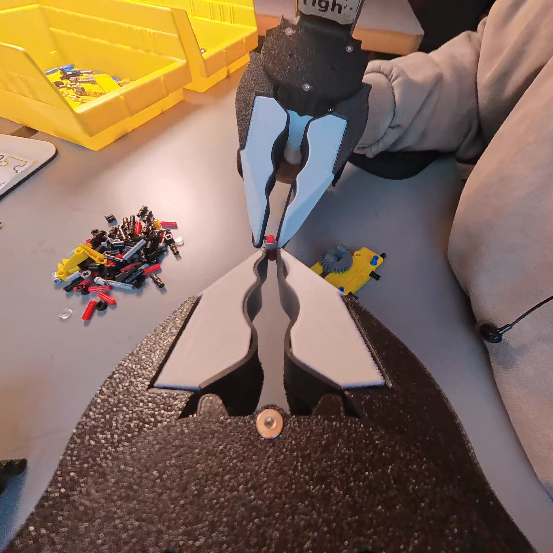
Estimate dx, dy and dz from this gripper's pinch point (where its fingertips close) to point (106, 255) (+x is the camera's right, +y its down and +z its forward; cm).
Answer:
(-14.8, -0.4, 5.0)

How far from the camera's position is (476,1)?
2.268ft

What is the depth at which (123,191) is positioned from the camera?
10.50 inches

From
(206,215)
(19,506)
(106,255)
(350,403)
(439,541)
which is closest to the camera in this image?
(439,541)

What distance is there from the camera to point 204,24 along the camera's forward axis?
48.5 cm

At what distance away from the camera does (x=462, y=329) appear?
196mm

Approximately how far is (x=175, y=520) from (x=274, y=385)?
5.23 inches

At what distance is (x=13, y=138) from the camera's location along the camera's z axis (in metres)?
0.303

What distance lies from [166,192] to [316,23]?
205mm

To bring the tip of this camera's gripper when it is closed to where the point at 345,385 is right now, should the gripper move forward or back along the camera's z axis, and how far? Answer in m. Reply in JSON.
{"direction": "back", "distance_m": 0.089}

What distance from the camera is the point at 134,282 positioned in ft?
0.646

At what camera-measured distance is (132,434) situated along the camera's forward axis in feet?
0.175

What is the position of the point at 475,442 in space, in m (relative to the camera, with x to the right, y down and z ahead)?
(0.132, 0.109, 0.153)

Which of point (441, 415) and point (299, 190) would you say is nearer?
point (441, 415)

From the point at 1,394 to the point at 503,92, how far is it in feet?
1.662

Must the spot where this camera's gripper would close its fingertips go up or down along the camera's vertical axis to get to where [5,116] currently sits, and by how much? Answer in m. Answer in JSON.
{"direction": "up", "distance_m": 0.211}

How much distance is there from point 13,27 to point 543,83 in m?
0.692

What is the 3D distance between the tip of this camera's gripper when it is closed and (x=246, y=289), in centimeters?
5.8

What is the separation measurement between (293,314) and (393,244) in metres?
0.188

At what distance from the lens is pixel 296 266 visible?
4.60 inches

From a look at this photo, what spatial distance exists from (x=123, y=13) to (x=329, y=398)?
557 millimetres

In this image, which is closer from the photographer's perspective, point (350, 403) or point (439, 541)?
point (439, 541)

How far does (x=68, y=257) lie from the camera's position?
0.697 feet

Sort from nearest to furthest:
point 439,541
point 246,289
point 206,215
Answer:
point 439,541 → point 246,289 → point 206,215

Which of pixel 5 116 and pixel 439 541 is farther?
pixel 5 116

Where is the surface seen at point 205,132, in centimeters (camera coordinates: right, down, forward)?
(-10.6, -21.5, 34.6)

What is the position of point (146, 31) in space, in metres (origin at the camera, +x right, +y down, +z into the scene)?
(-0.192, -0.362, 0.344)
